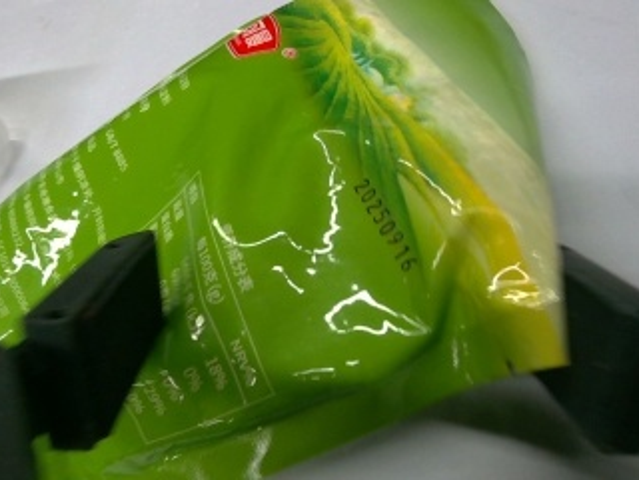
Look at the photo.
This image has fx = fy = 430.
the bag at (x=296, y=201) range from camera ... 9 centimetres
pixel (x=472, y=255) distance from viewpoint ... 8 centimetres
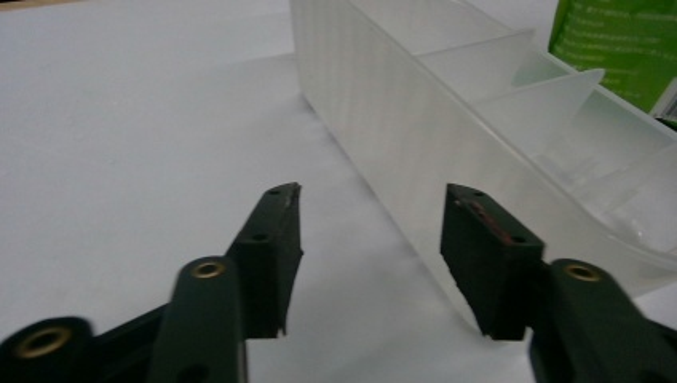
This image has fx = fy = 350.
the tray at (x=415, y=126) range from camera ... 14 centimetres
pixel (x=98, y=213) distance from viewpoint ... 18 centimetres
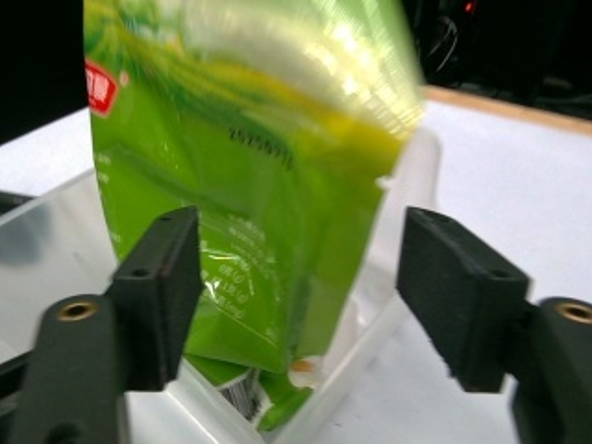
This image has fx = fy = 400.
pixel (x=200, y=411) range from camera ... 19 centimetres
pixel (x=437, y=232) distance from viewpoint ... 9 centimetres
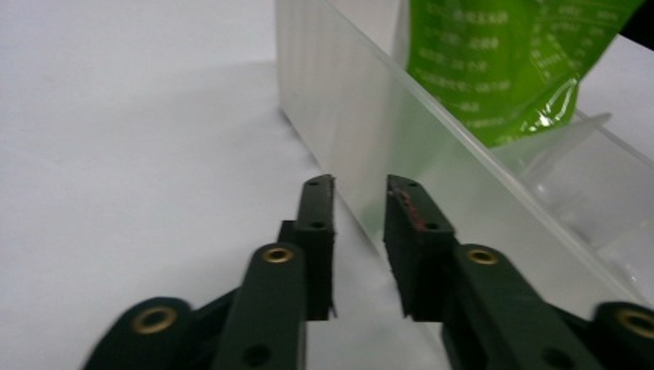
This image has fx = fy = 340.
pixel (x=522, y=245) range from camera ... 7 centimetres
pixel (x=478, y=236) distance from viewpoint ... 9 centimetres
